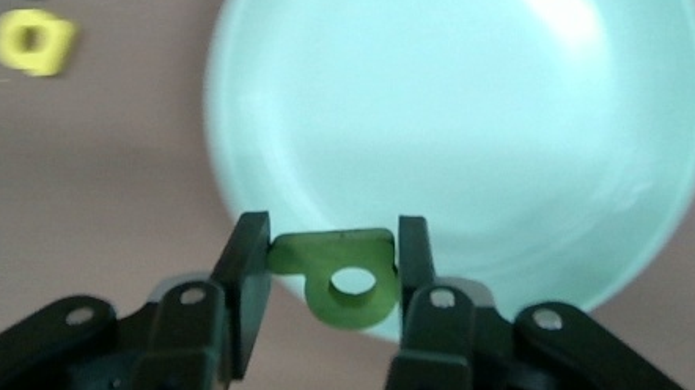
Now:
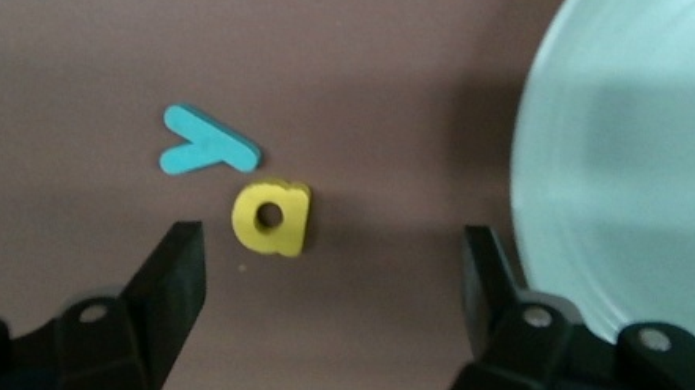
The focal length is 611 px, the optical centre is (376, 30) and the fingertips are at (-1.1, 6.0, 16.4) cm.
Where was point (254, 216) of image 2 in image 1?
[15, 36]
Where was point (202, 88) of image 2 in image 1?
out of view
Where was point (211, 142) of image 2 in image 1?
out of view
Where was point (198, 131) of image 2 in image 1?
out of view
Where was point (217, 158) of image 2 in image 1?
out of view
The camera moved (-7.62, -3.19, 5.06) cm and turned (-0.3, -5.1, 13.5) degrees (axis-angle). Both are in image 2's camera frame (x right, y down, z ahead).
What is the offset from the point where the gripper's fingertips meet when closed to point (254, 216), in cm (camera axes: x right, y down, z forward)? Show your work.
In image 1: (15, 36)
Lens distortion: small
With the camera's turn undone = (15, 36) rotated by (0.3, 5.1, -13.5) degrees = (95, 107)
Disparity in x = 95 - 254 = -159 px
Pixels from centre = 95 - 376 = -281 px
Depth = (focal length * move right - pixels from centre * move ahead) / disparity = (611 * (-7.62) - (-281) * 5.06) / (-159) = (-4655.82 - (-1421.86)) / (-159) = -3233.96 / (-159) = 20.3 cm
Right of the camera = (x - centre x) * depth / focal length = (254 - 376) * 20.3 / 611 = -4.1 cm
Down from the camera = (y - centre y) * depth / focal length = (216 - 30) * 20.3 / 611 = 6.2 cm
From the fingertips = (right, down, depth) - fingertips = (-4.1, 6.2, 20.3) - (-1.1, 6.0, 16.4) = (-3.0, 0.2, 3.9) cm
Would the fingertips close on that exact spot? no
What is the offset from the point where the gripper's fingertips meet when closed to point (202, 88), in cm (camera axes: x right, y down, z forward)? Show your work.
In image 1: out of view, so can't triangulate
Estimated depth: about 21.1 cm
Right of the camera = (x - centre x) * depth / focal length = (202 - 376) * 21.1 / 611 = -6.0 cm
Down from the camera = (y - centre y) * depth / focal length = (88 - 30) * 21.1 / 611 = 2.0 cm
From the fingertips = (right, down, depth) - fingertips = (-6.0, 2.0, 21.1) - (-1.1, 6.0, 16.4) = (-4.9, -4.0, 4.7) cm
Would the fingertips close on that exact spot? no
